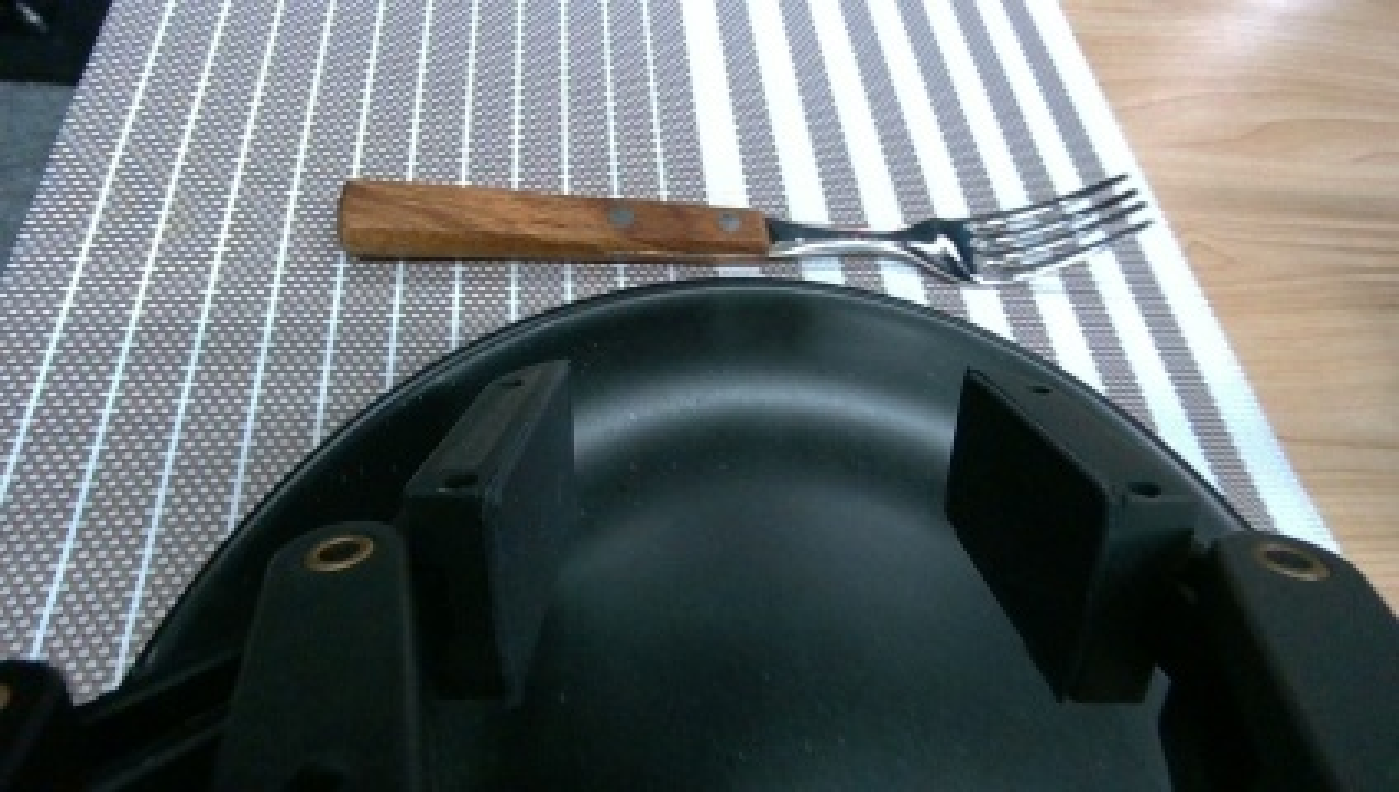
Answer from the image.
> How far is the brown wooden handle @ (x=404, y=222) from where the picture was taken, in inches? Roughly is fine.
6 in from the camera.
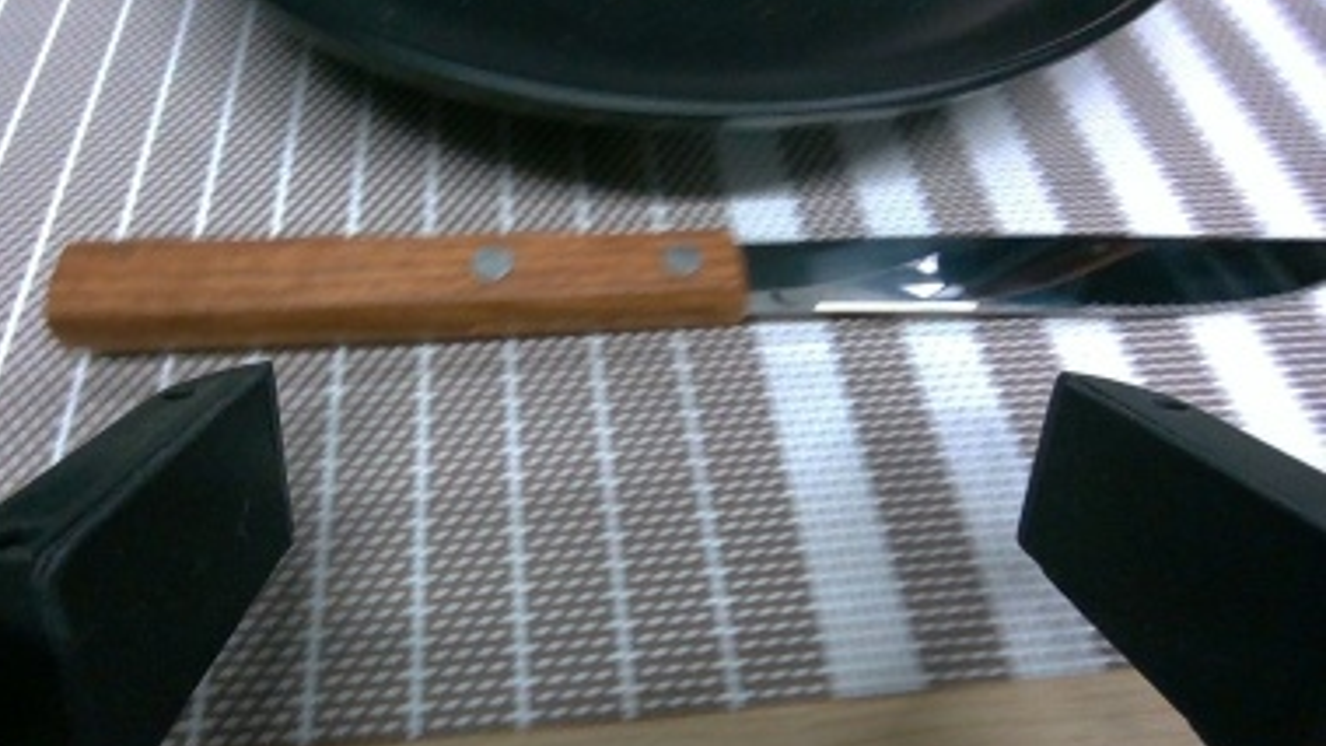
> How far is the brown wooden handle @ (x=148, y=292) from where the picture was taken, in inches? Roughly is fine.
4 in from the camera.
